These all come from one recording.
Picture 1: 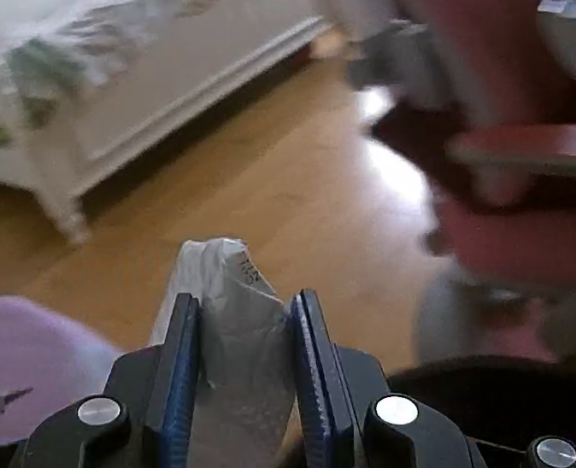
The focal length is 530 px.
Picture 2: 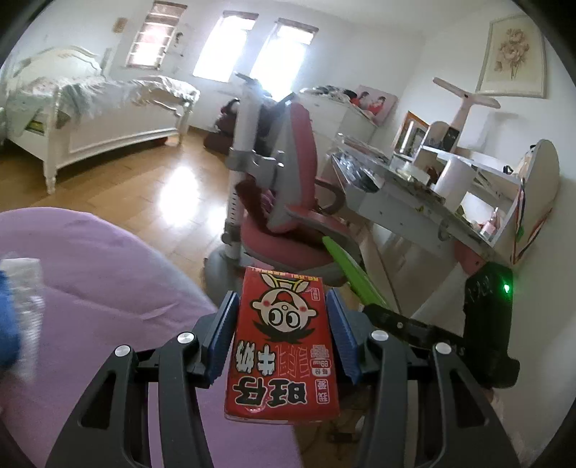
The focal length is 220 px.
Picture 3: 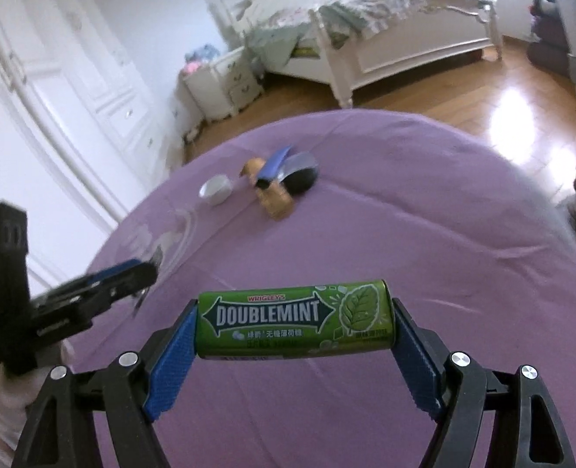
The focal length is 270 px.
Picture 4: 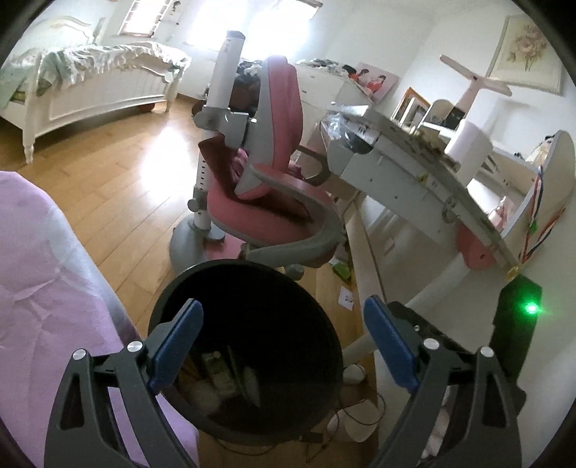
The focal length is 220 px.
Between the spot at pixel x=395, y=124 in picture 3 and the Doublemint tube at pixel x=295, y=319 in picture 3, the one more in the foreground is the Doublemint tube at pixel x=295, y=319 in picture 3.
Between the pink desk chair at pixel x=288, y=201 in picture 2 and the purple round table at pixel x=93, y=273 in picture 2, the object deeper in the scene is the pink desk chair.
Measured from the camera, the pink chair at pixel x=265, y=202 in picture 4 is 58.5 cm away.
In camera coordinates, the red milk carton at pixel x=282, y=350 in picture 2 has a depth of 8.9 cm.
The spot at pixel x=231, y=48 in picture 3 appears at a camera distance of 267.9 cm.
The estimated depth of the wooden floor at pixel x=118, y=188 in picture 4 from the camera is 94.7 cm.
